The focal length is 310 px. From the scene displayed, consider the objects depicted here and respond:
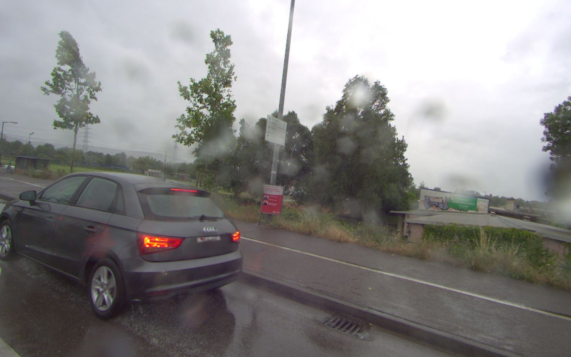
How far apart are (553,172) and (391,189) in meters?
22.2

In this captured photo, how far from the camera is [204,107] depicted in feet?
45.4

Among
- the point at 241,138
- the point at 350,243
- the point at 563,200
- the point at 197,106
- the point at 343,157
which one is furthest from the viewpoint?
the point at 241,138

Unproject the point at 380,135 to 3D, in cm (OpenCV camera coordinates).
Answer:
(1077, -468, 3507)

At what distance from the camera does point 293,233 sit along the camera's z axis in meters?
9.02

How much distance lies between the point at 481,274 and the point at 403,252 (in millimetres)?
1705

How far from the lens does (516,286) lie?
227 inches

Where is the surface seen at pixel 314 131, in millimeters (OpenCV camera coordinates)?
(3930, -6127, 42483)

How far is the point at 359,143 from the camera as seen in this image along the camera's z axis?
117ft

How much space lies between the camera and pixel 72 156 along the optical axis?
63.4 feet

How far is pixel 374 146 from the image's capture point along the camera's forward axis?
34.4m

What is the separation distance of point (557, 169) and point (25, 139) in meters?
42.6

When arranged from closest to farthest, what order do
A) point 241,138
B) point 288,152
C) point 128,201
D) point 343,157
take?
point 128,201
point 343,157
point 288,152
point 241,138

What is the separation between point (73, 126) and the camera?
19.1 metres

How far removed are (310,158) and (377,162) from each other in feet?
27.1

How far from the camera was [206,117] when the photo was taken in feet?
40.9

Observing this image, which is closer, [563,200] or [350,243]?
[350,243]

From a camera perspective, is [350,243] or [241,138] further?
[241,138]

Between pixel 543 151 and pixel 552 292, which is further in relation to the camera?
pixel 543 151

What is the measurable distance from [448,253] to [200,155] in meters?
41.7

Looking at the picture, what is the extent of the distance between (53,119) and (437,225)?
26987 mm

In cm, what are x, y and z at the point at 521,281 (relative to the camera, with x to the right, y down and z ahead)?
(487, 204, 622)

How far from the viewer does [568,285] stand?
19.6ft
